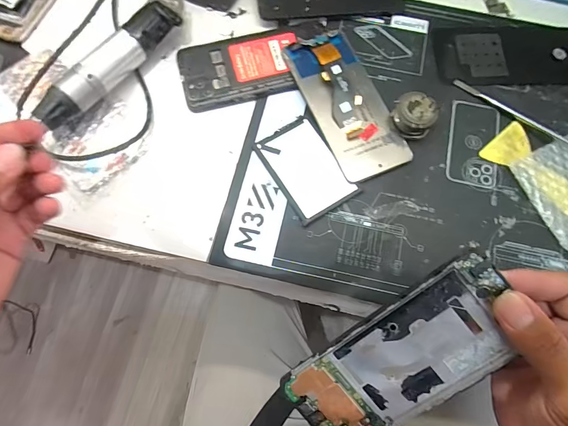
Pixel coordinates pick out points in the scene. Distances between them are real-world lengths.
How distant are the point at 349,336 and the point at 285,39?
0.299m

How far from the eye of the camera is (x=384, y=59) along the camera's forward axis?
362 millimetres

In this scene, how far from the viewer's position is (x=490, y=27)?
0.372 m

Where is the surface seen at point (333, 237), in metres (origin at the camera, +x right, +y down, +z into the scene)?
(0.044, 0.022, 0.297)

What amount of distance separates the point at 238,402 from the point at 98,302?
0.851 m

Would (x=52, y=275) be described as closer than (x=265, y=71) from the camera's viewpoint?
No

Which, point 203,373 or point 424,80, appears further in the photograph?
point 203,373

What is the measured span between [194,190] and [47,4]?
10.59 inches

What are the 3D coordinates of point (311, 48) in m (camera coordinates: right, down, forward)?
(0.027, -0.157, 0.342)

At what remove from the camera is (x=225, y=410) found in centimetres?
38.9

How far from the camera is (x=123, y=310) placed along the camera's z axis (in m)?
1.052

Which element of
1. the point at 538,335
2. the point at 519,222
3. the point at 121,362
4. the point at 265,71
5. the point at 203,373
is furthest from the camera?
the point at 121,362

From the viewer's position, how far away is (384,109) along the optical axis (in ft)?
1.099

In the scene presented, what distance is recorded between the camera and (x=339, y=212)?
304mm

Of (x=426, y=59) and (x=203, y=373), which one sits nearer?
(x=426, y=59)

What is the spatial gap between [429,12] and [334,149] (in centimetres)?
20.3

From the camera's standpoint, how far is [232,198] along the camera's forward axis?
1.018 feet

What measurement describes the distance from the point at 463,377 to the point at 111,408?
3.535 ft

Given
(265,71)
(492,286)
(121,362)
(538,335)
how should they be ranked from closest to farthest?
1. (538,335)
2. (492,286)
3. (265,71)
4. (121,362)

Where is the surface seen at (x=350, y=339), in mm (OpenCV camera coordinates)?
(44, 83, 214)

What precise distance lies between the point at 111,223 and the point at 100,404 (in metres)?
0.936

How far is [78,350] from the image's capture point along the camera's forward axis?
3.328ft

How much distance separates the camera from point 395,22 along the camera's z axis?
1.249 ft
